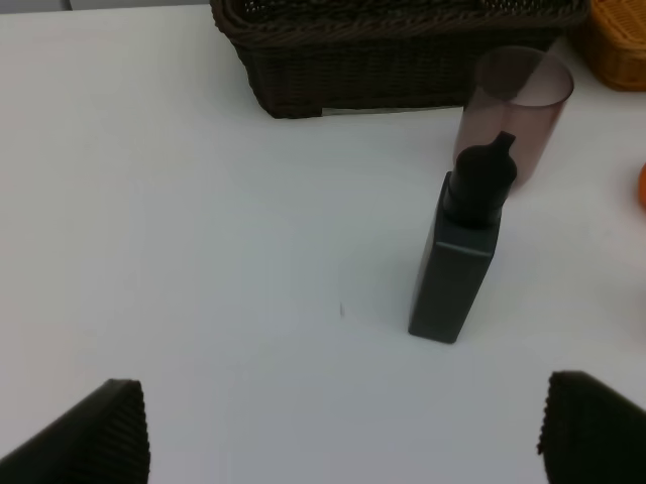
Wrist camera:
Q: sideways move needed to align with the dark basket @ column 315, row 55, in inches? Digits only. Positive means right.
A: -0.4
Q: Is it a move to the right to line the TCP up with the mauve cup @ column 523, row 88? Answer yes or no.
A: Yes.
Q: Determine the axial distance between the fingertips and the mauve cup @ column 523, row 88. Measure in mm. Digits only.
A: 370
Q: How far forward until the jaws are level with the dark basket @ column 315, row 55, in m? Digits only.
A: 0.387
